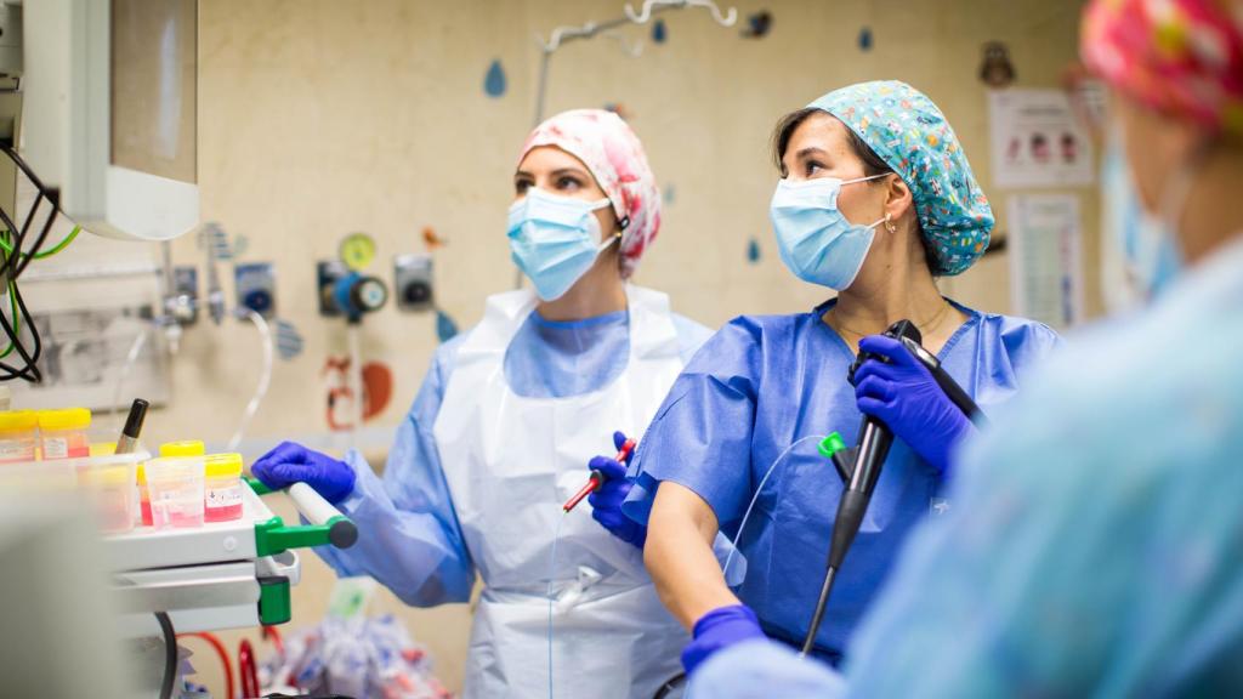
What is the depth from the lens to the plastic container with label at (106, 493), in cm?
110.3
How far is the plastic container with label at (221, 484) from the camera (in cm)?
118.1
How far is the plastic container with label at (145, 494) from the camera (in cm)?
118.5
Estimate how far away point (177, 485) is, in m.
1.166
